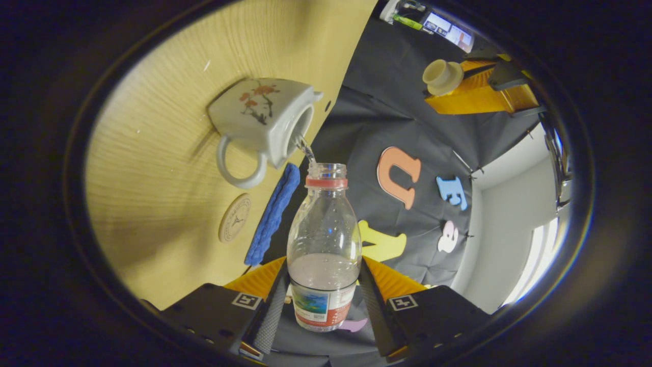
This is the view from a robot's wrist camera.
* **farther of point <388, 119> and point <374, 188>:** point <388, 119>
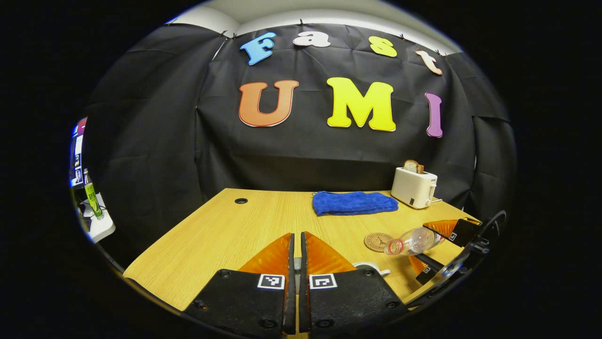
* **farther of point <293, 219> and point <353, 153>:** point <353, 153>
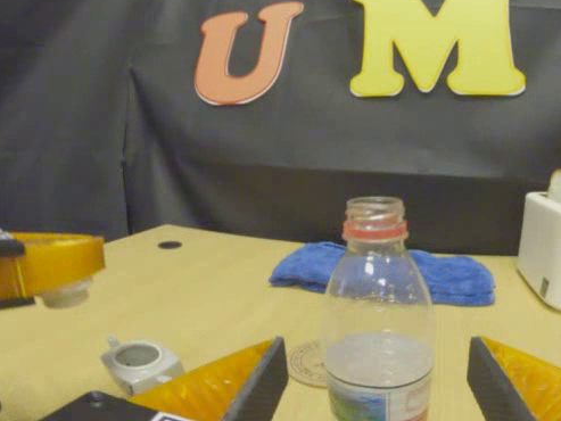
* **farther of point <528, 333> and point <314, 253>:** point <314, 253>
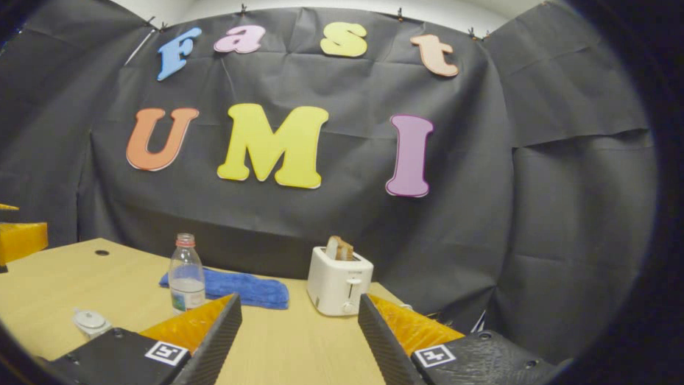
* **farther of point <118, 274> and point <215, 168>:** point <215, 168>
